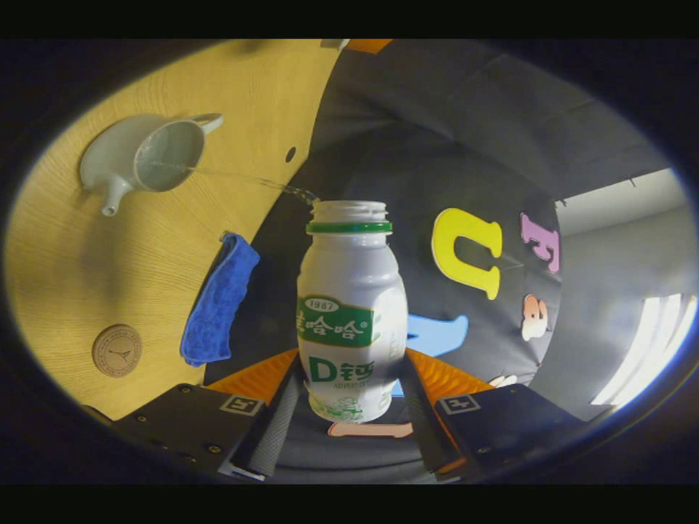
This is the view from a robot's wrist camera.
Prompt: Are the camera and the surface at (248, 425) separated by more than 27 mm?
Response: yep

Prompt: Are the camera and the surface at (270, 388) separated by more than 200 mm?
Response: nope

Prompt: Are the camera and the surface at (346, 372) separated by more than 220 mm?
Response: nope

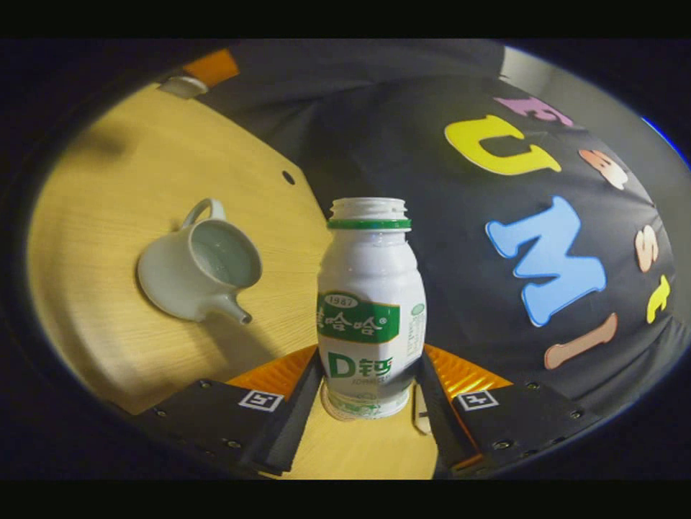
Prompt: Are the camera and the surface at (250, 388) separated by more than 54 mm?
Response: yep

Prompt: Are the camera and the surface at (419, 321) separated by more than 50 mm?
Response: yep

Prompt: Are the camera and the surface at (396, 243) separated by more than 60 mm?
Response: yep

